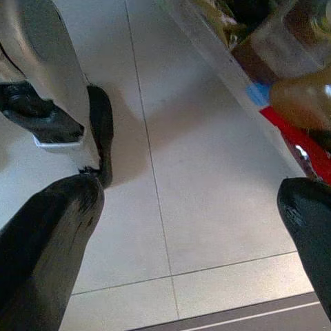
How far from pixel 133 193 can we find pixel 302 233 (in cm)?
58.2

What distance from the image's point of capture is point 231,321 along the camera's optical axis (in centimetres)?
72.8

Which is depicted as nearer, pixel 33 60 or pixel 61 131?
pixel 33 60

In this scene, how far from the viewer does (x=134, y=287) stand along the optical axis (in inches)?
27.68

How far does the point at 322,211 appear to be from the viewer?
7.2cm

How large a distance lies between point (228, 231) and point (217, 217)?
0.154ft

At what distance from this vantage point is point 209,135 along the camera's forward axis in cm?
63.2

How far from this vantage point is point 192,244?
0.685 m

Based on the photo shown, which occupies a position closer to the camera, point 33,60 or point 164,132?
point 33,60

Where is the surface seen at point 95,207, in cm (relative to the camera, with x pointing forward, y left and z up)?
(9.4, 2.3, -1.4)

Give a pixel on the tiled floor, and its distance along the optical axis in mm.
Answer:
[193, 179], 652 mm

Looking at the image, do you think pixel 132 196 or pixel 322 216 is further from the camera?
pixel 132 196

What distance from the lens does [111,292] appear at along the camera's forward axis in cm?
70.2

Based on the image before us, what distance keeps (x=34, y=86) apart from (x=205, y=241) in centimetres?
55.1

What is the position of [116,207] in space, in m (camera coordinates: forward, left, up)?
(0.657, 0.112, -0.098)

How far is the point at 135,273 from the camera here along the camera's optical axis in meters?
0.695

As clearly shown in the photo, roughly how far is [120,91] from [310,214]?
0.576 m

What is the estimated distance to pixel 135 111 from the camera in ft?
2.032
